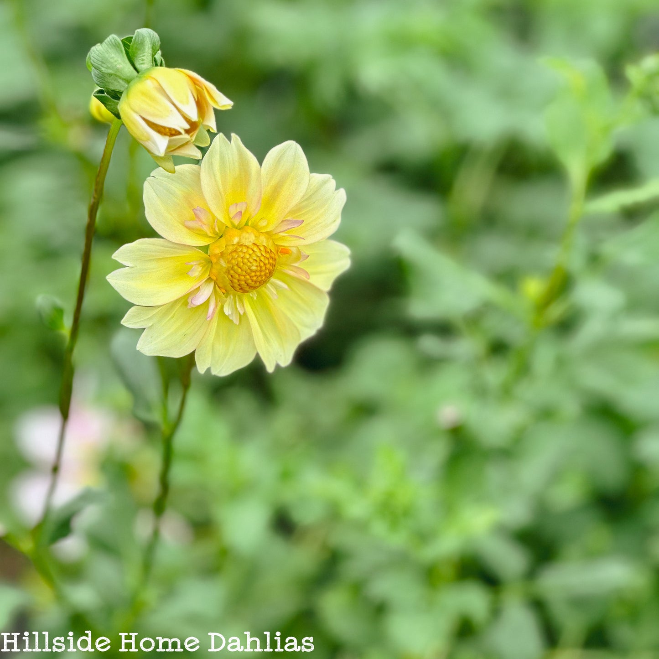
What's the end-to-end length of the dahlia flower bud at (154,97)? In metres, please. approximately 0.042 meters
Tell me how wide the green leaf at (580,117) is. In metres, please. approximately 0.028 meters
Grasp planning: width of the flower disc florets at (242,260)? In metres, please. approximately 0.021 meters
